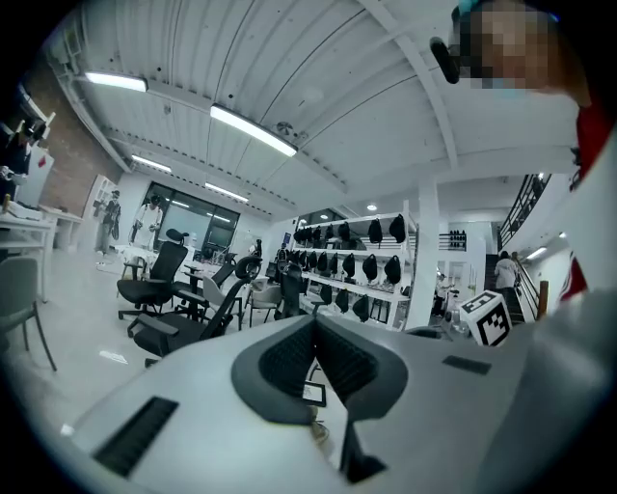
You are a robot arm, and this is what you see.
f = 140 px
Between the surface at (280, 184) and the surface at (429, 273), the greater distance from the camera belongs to the surface at (280, 184).
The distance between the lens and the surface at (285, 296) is 1.85 m.
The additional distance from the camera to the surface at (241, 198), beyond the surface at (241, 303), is 2.12 m.
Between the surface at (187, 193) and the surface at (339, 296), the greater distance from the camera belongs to the surface at (187, 193).
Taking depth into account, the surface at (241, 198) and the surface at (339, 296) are 3.53 m apart.
